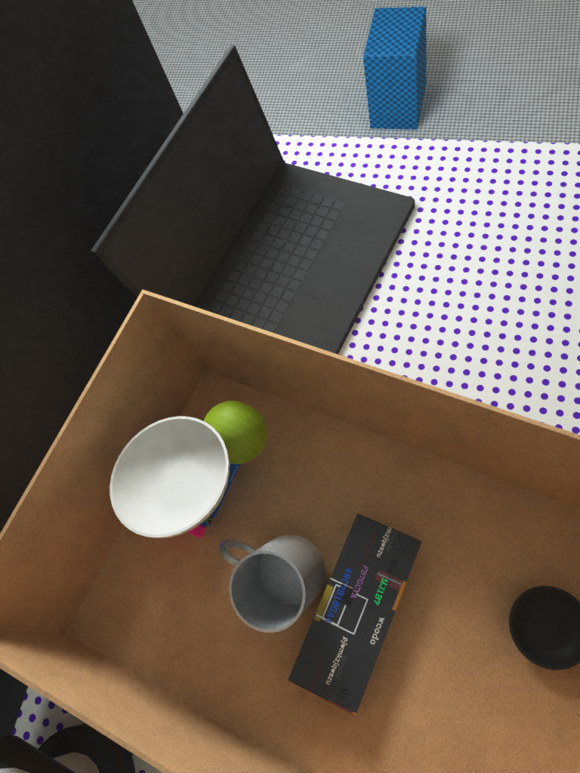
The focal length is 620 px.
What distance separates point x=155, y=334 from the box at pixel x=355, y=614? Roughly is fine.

40 centimetres

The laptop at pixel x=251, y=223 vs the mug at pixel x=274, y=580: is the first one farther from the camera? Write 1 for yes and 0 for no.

1

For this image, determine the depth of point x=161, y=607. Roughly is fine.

78 centimetres

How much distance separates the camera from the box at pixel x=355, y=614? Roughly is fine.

69 centimetres

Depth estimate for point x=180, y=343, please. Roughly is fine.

81 centimetres

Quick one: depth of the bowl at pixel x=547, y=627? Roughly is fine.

68 centimetres

